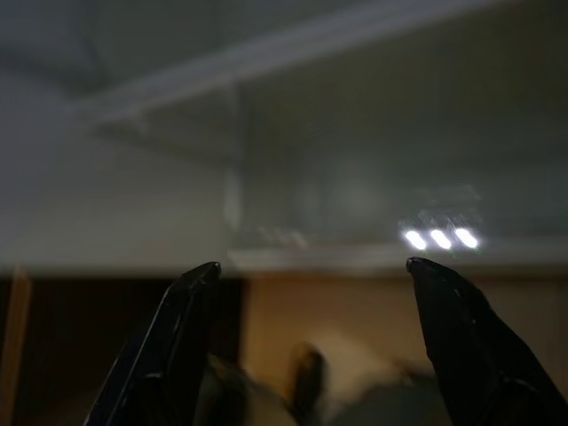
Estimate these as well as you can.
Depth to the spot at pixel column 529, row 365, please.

Roughly 0.067 meters

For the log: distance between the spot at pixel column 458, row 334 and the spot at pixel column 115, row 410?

Roughly 0.071 meters

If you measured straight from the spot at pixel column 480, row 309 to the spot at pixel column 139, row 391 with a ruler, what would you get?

Roughly 0.072 meters

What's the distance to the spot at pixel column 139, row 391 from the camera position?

Roughly 0.066 meters

